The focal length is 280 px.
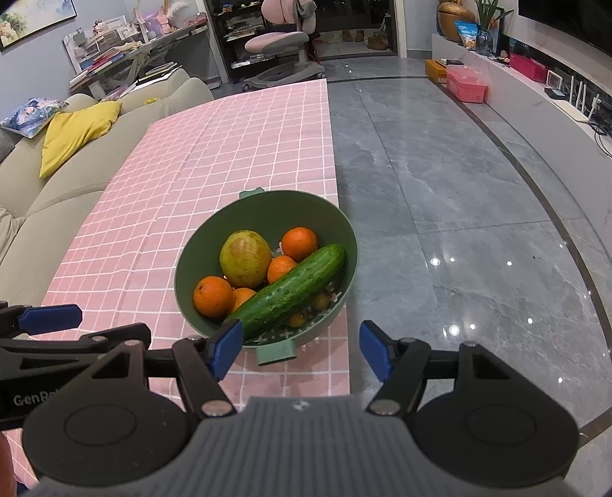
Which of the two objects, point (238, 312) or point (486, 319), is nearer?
point (238, 312)

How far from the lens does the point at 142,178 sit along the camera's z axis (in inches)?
24.67

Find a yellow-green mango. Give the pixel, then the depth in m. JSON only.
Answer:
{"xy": [244, 258], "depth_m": 0.320}

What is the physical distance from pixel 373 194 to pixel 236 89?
6.075 ft

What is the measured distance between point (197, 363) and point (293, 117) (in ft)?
2.255

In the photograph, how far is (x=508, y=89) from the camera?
1.110 m

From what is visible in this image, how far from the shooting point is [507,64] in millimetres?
1145

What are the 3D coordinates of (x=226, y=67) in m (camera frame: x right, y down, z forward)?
(-0.720, -1.811, 2.232)

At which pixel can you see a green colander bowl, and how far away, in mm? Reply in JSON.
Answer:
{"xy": [267, 210], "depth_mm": 355}

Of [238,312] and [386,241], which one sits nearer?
[238,312]

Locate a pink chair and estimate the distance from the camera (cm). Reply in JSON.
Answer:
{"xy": [282, 49], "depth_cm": 169.8}

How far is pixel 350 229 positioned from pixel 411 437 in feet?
0.835

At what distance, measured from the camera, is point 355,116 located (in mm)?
1436

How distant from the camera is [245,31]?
1961mm

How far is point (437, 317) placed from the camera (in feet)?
2.317

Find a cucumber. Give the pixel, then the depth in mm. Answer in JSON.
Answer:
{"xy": [291, 290], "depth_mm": 279}

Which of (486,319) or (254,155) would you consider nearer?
(254,155)

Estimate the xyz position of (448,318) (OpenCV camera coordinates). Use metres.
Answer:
(0.396, 0.164, 0.696)

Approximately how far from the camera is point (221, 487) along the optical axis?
34mm

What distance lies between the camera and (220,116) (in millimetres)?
755

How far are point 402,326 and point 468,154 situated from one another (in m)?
0.901
